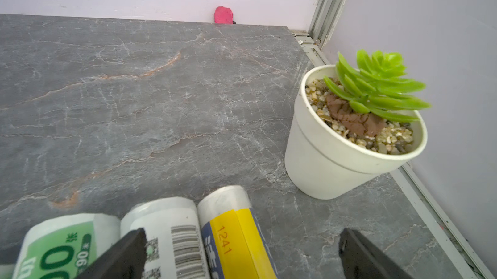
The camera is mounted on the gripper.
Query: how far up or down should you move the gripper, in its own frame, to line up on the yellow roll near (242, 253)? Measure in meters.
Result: down: 0.028 meters
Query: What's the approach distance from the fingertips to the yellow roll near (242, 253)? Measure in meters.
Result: 0.015 meters
